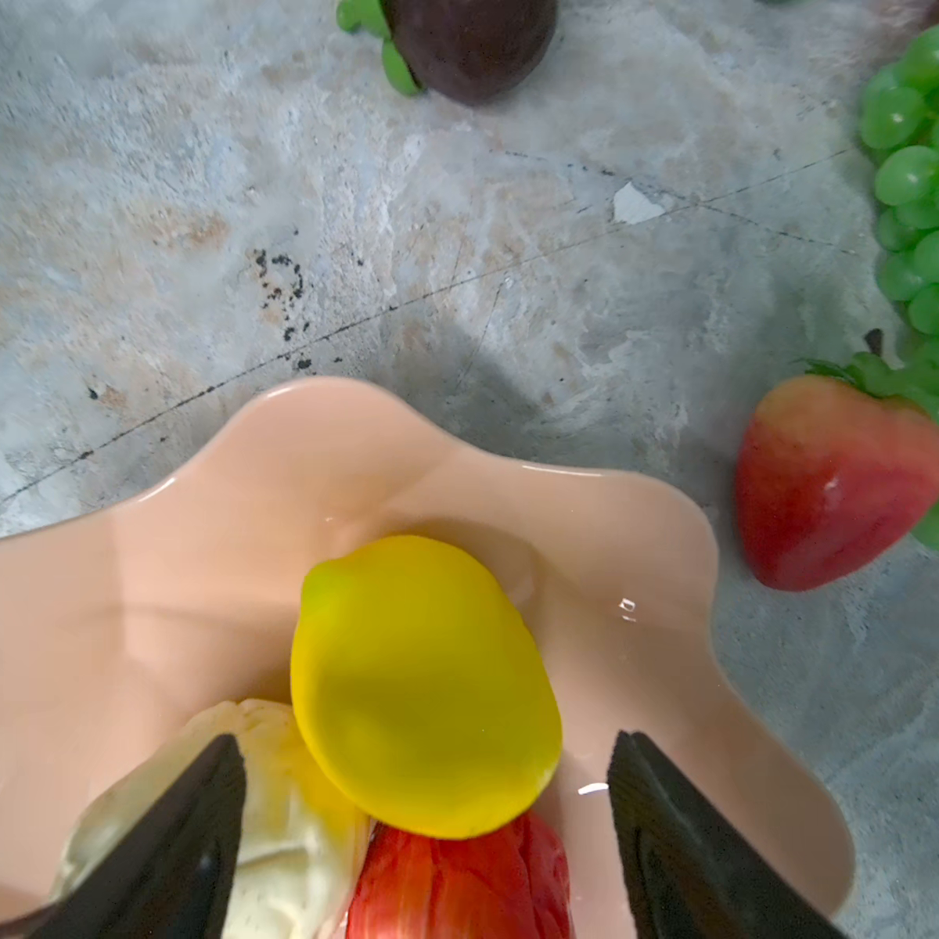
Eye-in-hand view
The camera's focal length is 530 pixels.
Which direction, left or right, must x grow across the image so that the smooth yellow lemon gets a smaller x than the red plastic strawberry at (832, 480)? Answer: right
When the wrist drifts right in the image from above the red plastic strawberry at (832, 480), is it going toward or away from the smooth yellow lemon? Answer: away from
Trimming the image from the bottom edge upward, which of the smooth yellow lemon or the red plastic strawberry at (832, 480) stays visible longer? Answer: the red plastic strawberry
